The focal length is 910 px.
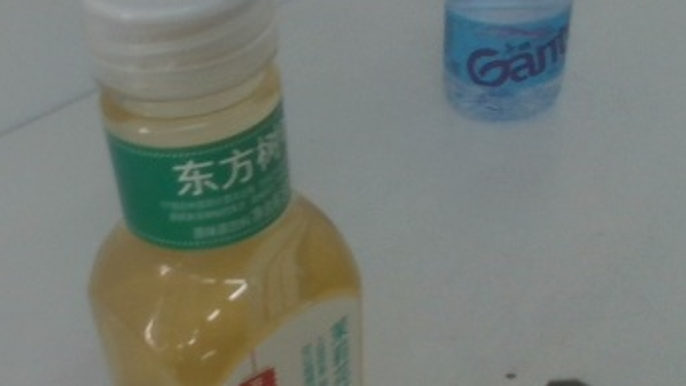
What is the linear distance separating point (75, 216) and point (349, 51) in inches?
8.69

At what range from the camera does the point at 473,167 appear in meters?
0.484

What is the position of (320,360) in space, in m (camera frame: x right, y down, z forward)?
(-0.005, 0.040, 0.216)

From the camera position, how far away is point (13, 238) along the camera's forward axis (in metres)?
0.462

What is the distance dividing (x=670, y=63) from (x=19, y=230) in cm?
37.8

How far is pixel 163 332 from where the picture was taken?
0.648 ft

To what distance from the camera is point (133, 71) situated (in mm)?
172

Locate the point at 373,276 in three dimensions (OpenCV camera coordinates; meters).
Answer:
(0.014, 0.038, 0.420)

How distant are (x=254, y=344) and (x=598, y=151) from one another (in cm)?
32.8

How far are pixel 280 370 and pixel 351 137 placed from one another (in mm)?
320

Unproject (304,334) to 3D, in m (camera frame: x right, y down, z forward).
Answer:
(-0.009, 0.032, 0.207)

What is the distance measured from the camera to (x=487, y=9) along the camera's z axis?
18.22 inches

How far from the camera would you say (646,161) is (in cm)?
47.7

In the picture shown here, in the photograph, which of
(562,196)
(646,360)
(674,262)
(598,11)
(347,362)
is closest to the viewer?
(347,362)

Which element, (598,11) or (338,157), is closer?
(338,157)

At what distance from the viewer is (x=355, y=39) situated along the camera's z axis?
24.36 inches

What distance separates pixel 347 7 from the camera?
661 millimetres

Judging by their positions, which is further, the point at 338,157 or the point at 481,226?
the point at 338,157

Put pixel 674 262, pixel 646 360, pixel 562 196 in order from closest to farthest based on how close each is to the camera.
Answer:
pixel 646 360, pixel 674 262, pixel 562 196

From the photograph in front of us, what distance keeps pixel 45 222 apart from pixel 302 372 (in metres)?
0.301

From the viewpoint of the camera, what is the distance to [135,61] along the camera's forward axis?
0.562 feet

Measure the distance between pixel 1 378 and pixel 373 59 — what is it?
0.318 metres

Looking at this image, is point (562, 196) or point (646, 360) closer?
point (646, 360)
